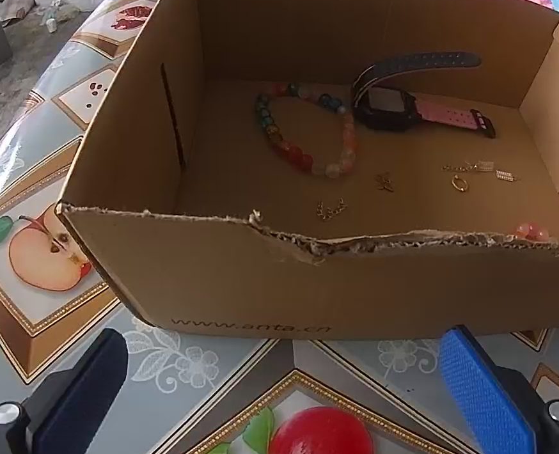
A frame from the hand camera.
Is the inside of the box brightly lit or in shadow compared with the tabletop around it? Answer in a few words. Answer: In shadow, dimmer than the tabletop
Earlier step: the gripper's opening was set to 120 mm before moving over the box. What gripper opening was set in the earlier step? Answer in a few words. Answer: 120 mm
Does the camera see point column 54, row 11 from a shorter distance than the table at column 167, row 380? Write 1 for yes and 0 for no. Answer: 0
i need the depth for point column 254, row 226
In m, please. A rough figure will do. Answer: 0.10 m from the camera.
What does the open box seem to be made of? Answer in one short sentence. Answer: It seems to be made of brown cardboard.
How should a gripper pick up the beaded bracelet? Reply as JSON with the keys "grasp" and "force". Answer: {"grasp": "pinch a section of the beads from above", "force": "gentle"}
